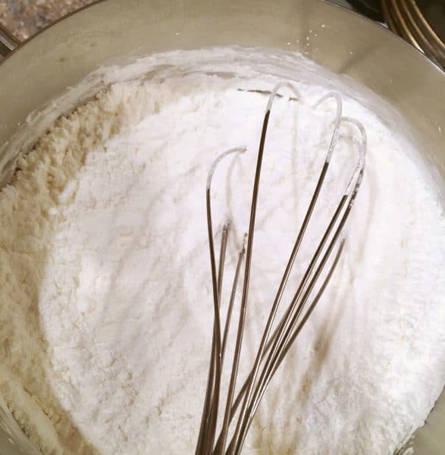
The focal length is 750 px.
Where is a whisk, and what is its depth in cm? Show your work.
Position in the image: (293, 312)
Opposite edges: (214, 454), (335, 93)
Size in the image = √((335 − 214)² + (454 − 93)²) = 381 px
Actual size ≈ 15.0 cm
Distance = focal length × actual size ÷ size in the image = 750 × 15.0 ÷ 381 = 29.5 cm
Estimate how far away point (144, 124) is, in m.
0.317
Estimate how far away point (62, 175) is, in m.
0.305
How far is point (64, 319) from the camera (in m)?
0.297
